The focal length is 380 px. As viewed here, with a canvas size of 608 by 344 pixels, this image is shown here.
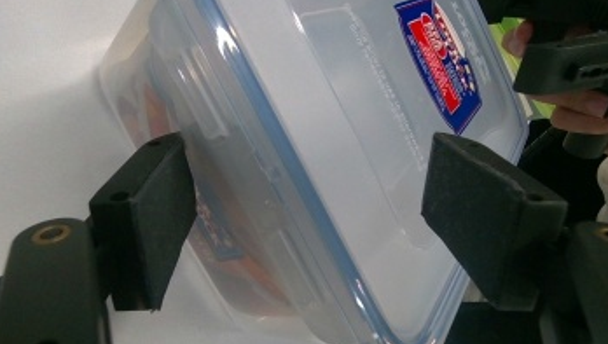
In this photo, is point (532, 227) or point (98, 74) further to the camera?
point (98, 74)

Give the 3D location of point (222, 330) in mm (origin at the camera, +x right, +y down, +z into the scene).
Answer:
(-28, 55, 130)

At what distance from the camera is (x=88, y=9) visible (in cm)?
12.6

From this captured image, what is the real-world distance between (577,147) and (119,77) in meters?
0.276

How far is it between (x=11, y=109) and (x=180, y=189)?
0.058 m

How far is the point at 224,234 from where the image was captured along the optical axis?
10.2 cm

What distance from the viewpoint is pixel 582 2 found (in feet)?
0.726

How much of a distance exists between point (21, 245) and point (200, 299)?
2.88 inches

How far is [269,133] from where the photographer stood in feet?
0.280

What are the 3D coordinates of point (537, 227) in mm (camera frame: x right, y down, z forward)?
(42, 10, 71)

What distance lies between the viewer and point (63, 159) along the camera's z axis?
0.108 m

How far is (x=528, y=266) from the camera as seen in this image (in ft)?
0.241

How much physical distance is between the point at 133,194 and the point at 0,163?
0.058 meters

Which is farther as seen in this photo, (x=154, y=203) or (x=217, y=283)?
(x=217, y=283)

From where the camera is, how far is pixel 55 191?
0.343ft

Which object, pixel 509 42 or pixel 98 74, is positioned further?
pixel 509 42

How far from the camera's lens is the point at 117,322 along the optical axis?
0.107 metres

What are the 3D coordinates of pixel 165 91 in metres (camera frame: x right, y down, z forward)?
(-0.033, -0.019, 0.089)

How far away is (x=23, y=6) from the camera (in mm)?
111

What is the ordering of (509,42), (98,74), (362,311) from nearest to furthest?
1. (362,311)
2. (98,74)
3. (509,42)

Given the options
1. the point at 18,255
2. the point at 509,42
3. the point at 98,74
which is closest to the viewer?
the point at 18,255
